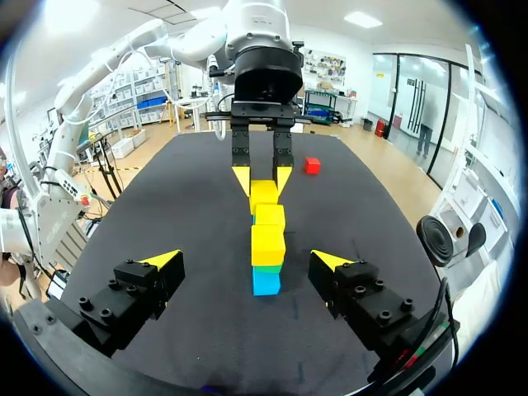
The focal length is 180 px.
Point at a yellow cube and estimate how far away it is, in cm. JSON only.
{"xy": [268, 247], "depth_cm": 14.9}
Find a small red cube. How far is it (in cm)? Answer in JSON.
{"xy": [312, 165], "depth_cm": 40.2}
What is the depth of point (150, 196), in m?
0.337
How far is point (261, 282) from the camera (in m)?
0.176
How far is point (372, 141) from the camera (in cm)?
296.2
